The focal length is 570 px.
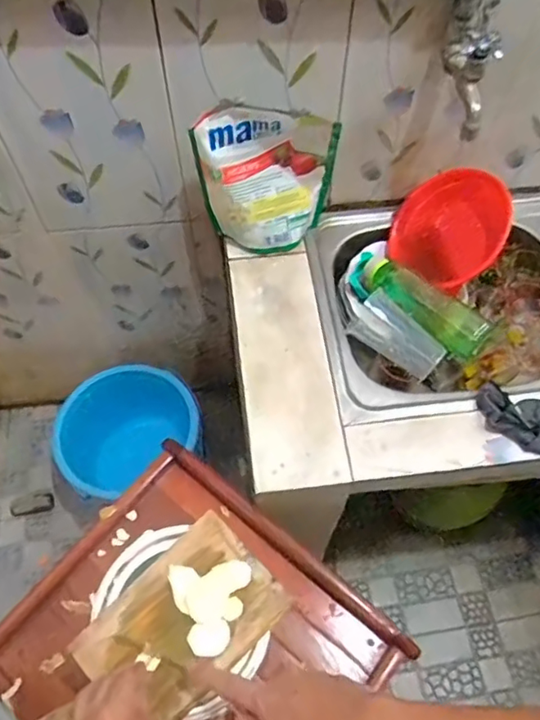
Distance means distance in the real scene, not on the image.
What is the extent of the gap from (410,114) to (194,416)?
744 millimetres

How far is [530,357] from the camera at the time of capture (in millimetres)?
932

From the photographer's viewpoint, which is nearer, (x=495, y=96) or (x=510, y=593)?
(x=495, y=96)

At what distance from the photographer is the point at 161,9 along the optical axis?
2.244 feet

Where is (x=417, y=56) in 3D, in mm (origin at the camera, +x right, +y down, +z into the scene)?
(198, -407, 759)

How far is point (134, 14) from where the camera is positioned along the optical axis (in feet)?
2.25

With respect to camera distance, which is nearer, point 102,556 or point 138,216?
point 102,556

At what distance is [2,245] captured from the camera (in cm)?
99.7

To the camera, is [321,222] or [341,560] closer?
[321,222]

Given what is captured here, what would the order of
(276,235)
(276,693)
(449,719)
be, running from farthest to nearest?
(276,235), (276,693), (449,719)

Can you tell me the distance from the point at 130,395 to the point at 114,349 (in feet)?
0.47

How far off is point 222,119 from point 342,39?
18.6cm

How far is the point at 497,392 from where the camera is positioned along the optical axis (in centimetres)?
79.9

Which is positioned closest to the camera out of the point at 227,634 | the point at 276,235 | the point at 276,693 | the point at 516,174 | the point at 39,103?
the point at 276,693

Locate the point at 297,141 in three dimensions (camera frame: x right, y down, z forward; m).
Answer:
(0.039, -0.308, 0.795)

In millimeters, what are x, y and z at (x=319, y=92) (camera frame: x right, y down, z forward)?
(70, -377, 797)

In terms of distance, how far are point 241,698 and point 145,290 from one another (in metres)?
0.85

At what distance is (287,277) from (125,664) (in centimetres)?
58.9

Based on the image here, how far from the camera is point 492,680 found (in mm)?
1250

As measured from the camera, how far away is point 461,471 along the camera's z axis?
0.77 metres

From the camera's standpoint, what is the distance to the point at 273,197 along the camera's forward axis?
0.88m

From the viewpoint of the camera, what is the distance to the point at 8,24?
67.9cm

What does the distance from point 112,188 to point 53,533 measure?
36.28 inches
